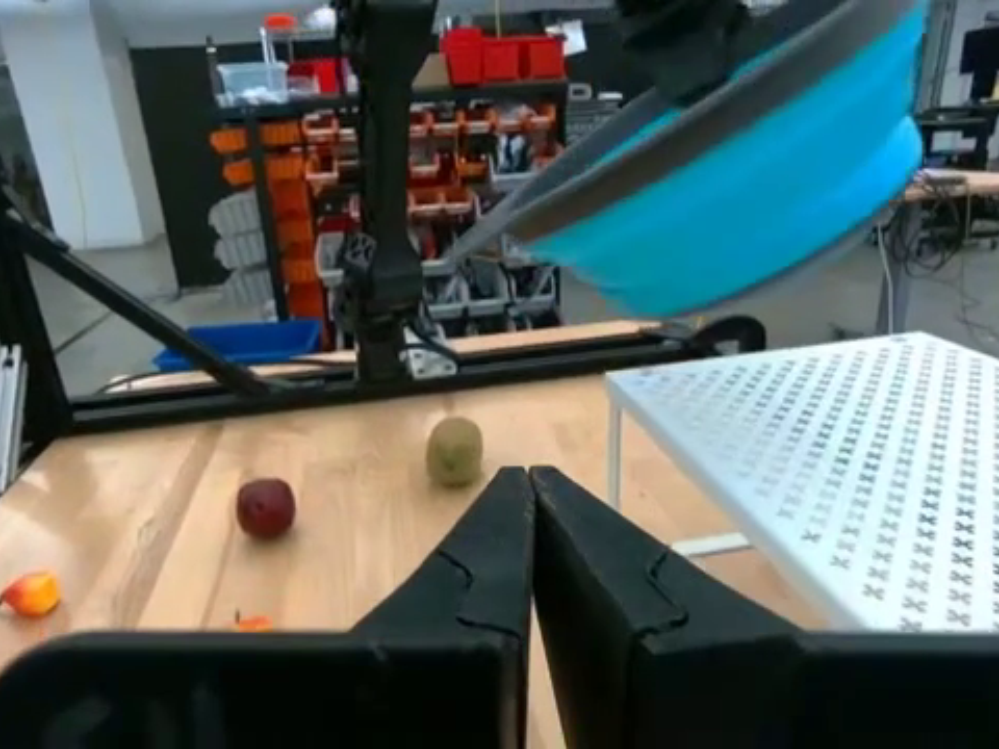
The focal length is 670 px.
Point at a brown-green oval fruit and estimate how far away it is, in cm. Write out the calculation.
Pixel: (458, 437)
Endpoints: (454, 417), (454, 485)
Size in the image = 485 - 417 = 68 px
True size ~ 5.7 cm
Depth = focal length * true size / size in the image = 670 * 5.7 / 68 = 56.2 cm
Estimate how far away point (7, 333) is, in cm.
66.5
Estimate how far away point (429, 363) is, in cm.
77.9
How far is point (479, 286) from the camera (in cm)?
249.2
